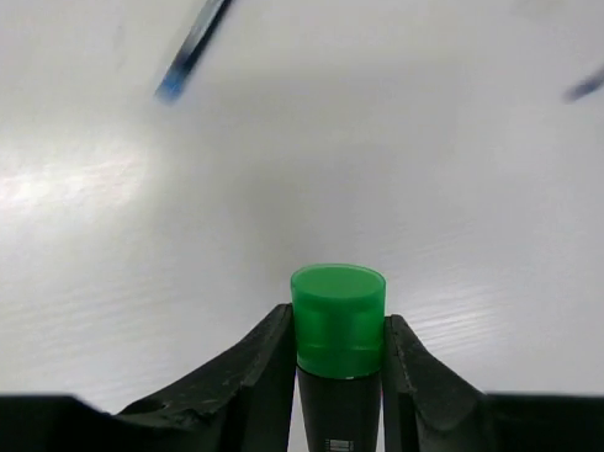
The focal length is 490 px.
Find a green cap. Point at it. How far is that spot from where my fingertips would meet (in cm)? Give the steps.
Where the fingertips would meet: at (338, 321), depth ≈ 14.9 cm
Green cap: at (338, 298), depth ≈ 13.1 cm
Ahead = object depth - fingertip depth = 13.1 - 14.9 = -1.8 cm
Right of the fingertips ≈ 0.1 cm
Down from the fingertips ≈ -0.8 cm
Straight-line distance = sqrt(ahead^2 + right^2 + down^2) = sqrt((-1.8)^2 + 0.1^2 + (-0.8)^2) = 2.0 cm
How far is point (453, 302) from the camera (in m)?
0.338
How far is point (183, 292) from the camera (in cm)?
27.4
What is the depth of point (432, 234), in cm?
32.2
